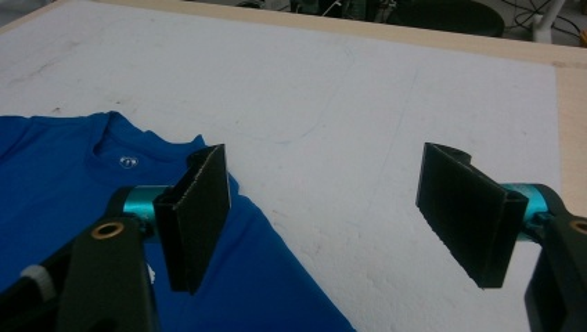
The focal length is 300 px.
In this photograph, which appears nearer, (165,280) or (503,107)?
(165,280)

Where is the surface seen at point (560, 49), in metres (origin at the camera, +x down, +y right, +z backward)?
(-0.126, 0.288, -0.323)

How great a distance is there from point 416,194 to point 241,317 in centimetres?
14.9

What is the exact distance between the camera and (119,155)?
0.27 m

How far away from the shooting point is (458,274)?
186mm

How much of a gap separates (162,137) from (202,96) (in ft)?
0.23

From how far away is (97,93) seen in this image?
36.2cm

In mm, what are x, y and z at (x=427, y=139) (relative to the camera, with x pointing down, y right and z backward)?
(-23, 116, -259)

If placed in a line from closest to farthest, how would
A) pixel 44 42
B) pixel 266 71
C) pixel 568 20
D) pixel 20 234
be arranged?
pixel 20 234
pixel 266 71
pixel 44 42
pixel 568 20

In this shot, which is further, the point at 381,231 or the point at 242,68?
the point at 242,68

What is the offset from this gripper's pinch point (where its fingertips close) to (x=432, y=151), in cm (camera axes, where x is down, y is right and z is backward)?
(-1.1, 3.7, 1.4)

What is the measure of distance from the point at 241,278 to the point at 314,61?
259 millimetres

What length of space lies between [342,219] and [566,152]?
18.7cm

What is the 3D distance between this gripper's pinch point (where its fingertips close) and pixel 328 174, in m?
0.14

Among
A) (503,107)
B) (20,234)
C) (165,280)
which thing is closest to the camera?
(165,280)

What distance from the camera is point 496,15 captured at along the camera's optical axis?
81.1cm

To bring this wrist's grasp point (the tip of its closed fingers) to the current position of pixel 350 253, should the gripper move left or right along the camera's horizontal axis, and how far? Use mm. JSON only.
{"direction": "right", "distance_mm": 30}

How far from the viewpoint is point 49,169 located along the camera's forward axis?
0.28 metres

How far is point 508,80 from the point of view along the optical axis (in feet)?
0.97

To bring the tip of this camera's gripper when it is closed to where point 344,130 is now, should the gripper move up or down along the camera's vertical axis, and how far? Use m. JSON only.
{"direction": "up", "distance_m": 0.039}

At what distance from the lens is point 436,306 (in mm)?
176

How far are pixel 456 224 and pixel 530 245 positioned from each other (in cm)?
15.3

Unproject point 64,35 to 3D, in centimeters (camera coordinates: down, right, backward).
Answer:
(-21.1, -37.0, -48.3)

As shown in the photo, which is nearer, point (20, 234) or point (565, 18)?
point (20, 234)

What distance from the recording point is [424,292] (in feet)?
0.59

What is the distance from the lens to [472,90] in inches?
11.52

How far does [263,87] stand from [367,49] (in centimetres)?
13.5
